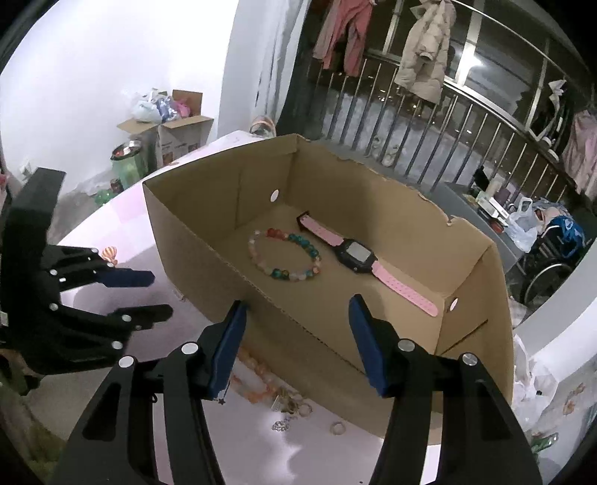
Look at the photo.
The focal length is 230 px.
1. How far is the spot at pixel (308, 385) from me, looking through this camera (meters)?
Somewhere near 0.146 m.
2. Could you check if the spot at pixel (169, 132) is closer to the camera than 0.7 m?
no
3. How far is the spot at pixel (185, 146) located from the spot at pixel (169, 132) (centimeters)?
approx 16.2 cm
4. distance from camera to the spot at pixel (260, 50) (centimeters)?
The camera is 91.7 cm from the spot at pixel (260, 50).
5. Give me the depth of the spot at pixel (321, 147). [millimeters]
Close to 279 mm.
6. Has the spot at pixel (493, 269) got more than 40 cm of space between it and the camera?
no
